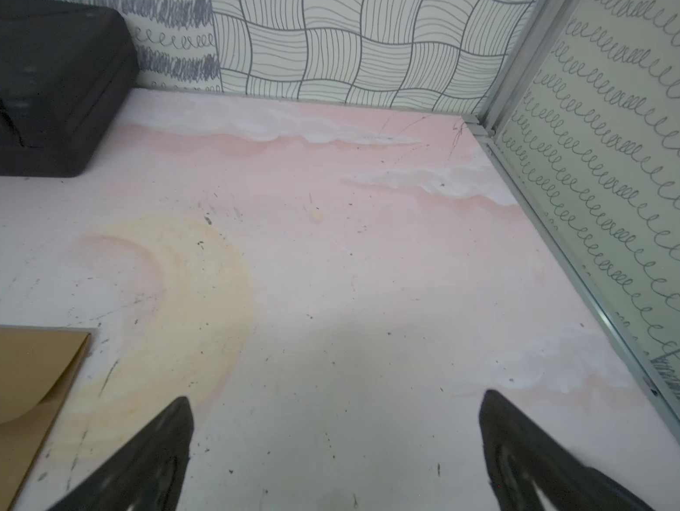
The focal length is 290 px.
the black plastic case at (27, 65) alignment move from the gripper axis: Left by 8.9in; up by 3.9in.
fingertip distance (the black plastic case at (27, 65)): 12.0in.
